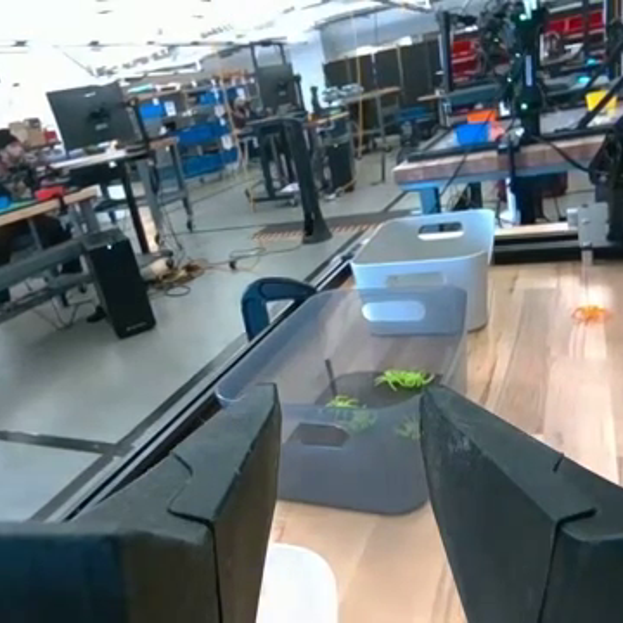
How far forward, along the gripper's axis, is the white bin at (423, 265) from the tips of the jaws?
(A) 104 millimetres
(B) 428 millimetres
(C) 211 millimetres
B
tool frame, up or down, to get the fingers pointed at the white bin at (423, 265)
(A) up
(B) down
B
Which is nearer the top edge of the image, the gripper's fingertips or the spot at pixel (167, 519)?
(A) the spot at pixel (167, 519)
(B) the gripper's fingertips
B
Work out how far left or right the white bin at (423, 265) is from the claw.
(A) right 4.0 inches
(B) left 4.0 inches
A
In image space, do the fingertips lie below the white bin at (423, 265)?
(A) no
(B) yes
B
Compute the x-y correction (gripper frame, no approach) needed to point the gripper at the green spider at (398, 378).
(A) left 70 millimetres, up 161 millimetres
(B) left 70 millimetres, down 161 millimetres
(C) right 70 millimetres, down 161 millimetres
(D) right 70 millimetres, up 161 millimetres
C
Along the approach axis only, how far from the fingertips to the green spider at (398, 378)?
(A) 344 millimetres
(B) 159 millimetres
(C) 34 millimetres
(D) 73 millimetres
A
